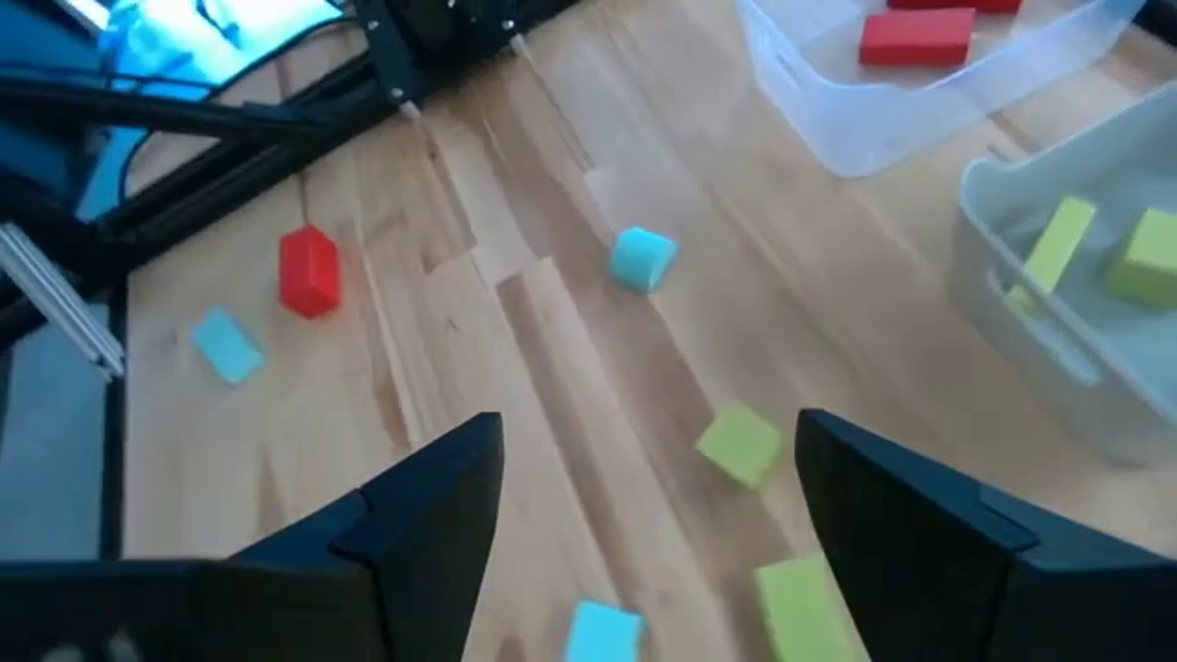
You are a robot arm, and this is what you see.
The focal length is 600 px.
Is the yellow-green block @ (742,438) over 7 cm wide? Format: JSON
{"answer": false}
The small teal block @ (644,249) stays where it is. Does the yellow-green block @ (742,438) need to move up or down in the image to get there? Format: JSON
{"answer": "up"}
Does the small teal block @ (644,249) measure wider than 2 cm? Format: JSON
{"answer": true}
